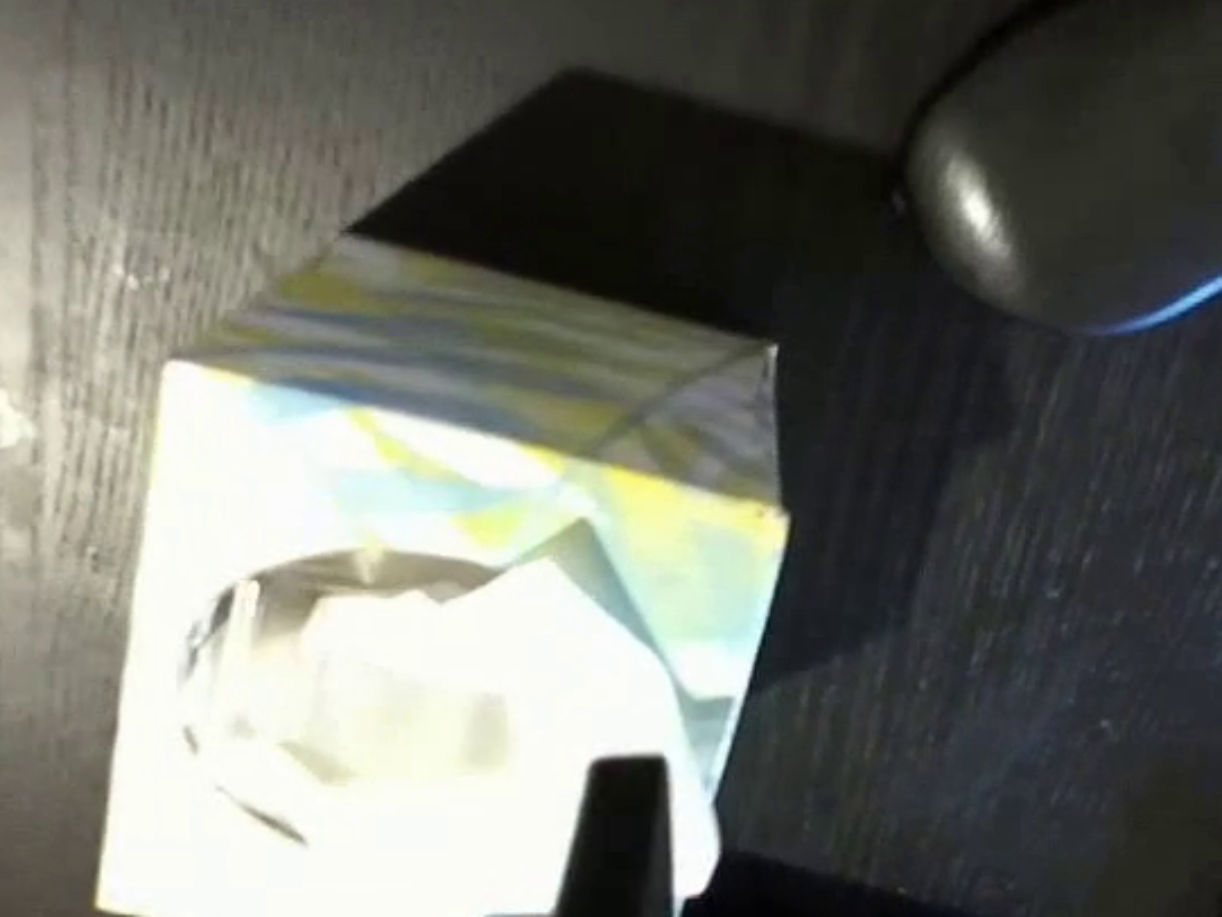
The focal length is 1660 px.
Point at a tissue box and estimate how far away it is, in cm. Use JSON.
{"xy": [461, 543], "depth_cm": 29.7}
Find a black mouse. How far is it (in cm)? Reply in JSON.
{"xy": [1184, 118], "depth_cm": 35.3}
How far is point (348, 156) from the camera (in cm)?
39.6
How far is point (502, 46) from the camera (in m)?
0.39
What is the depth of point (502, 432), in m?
0.29
